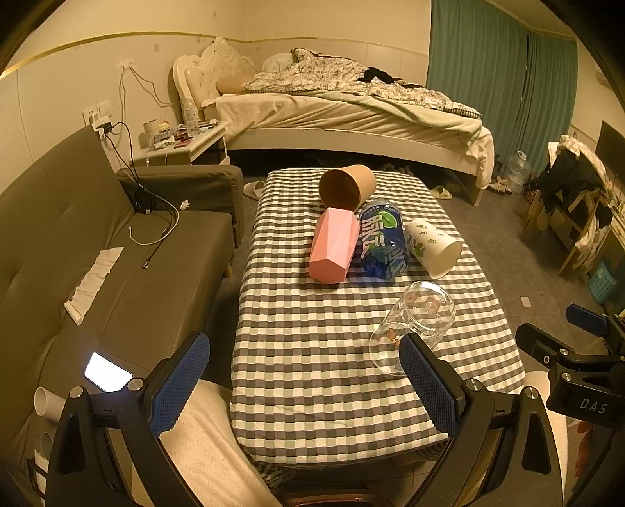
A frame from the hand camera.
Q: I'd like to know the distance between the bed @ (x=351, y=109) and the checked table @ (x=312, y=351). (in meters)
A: 1.373 m
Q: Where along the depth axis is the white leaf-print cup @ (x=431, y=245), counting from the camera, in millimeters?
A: 304 mm
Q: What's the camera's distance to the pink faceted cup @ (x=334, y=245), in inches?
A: 11.9 in
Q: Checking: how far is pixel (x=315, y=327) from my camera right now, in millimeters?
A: 280 mm
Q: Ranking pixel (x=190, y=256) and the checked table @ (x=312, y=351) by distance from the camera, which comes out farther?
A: pixel (x=190, y=256)
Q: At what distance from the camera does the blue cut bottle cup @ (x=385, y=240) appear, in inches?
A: 11.4 in
